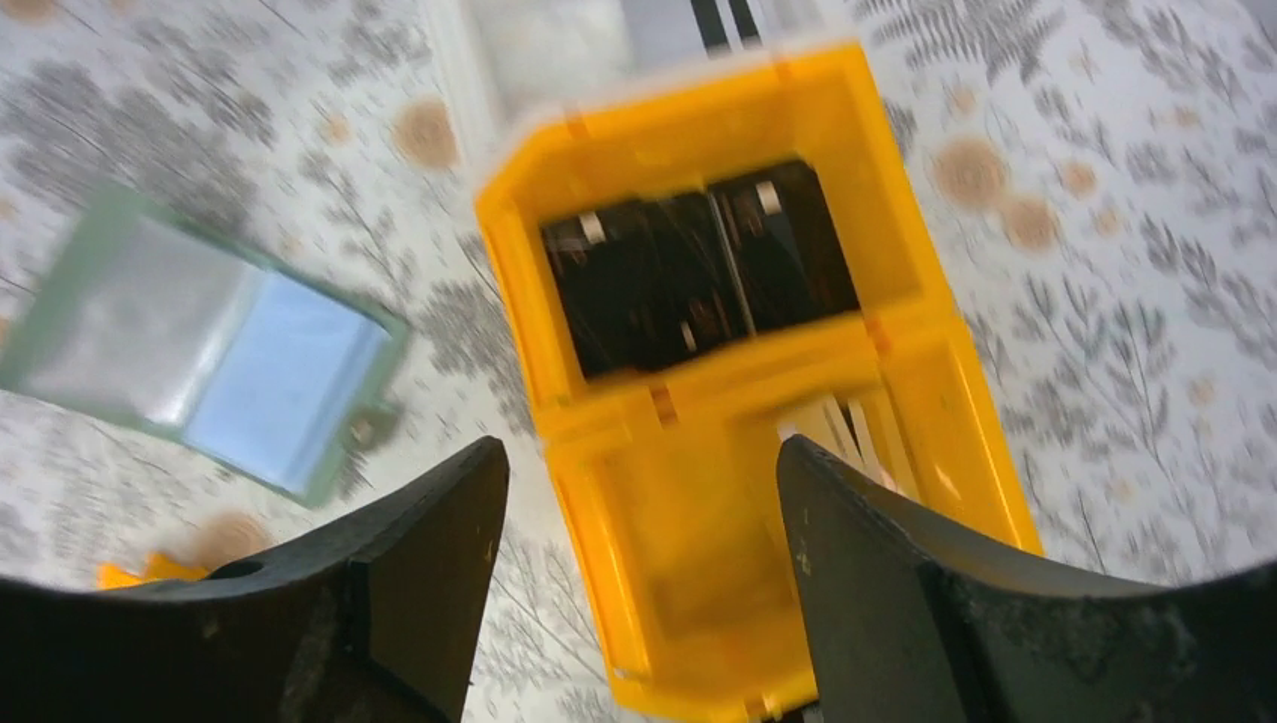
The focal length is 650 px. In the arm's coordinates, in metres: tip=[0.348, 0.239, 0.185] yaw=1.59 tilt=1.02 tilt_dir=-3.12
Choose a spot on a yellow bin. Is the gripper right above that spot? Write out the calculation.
Yellow bin: at (716, 576)
Where the gripper would land: (649, 456)
Gap right in the image ≈ 0.032 m
Gap up in the image ≈ -0.058 m
Image right, in the arm's axes = (cos(yaw), sin(yaw)) = (cos(1.59), sin(1.59)) = (-0.019, 1.000)
Image up, in the arm's axes = (-sin(yaw), cos(yaw)) = (-1.000, -0.019)
Move = gap right × image right + gap up × image up = 0.032 × (-0.019, 1.000) + (-0.058) × (-1.000, -0.019) = (0.057, 0.033) m
Goal = tip + move = (0.348, 0.239) + (0.057, 0.033) = (0.405, 0.272) m
Length of the move = √(0.057² + 0.033²) = 0.066 m
Lined up (within 0.02 m)? 0.066 ≥ 0.02, so no
